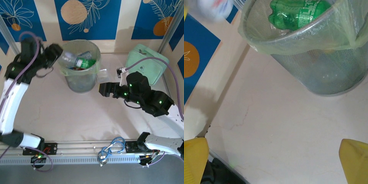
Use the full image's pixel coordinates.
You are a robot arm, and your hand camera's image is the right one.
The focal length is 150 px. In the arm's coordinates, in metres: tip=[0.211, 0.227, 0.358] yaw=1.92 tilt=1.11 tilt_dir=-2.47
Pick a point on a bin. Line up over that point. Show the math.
Bin: at (334, 70)
Going straight down, the gripper lands at: (354, 173)
Gap right in the picture: about 0.025 m (measured in the arm's xy plane; from this camera angle, the point appears left of the landing spot)
Gap up in the picture: about 0.194 m
Picture right, in the arm's axes = (cos(yaw), sin(yaw)) = (cos(1.92), sin(1.92)) = (-0.342, 0.940)
Picture up, in the arm's axes = (-sin(yaw), cos(yaw)) = (-0.940, -0.342)
Move = gap right * picture right + gap up * picture up = 0.025 * (-0.342, 0.940) + 0.194 * (-0.940, -0.342) = (-0.191, -0.043) m
Target = tip + move = (0.211, 0.227) + (-0.191, -0.043) = (0.020, 0.184) m
Length of the move = sqrt((-0.191)^2 + (-0.043)^2) = 0.196 m
Lined up already (within 0.02 m)? 0.196 >= 0.02, so no
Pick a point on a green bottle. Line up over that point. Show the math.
Green bottle: at (297, 13)
Going straight down, the gripper lands at: (354, 173)
Gap right in the picture: about 0.003 m
Gap up in the picture: about 0.246 m
Picture right, in the arm's axes = (cos(yaw), sin(yaw)) = (cos(1.92), sin(1.92)) = (-0.342, 0.940)
Picture up, in the arm's axes = (-sin(yaw), cos(yaw)) = (-0.940, -0.342)
Move = gap right * picture right + gap up * picture up = 0.003 * (-0.342, 0.940) + 0.246 * (-0.940, -0.342) = (-0.232, -0.081) m
Target = tip + move = (0.211, 0.227) + (-0.232, -0.081) = (-0.021, 0.146) m
Length of the move = sqrt((-0.232)^2 + (-0.081)^2) = 0.246 m
Lined up already (within 0.02 m)? 0.246 >= 0.02, so no
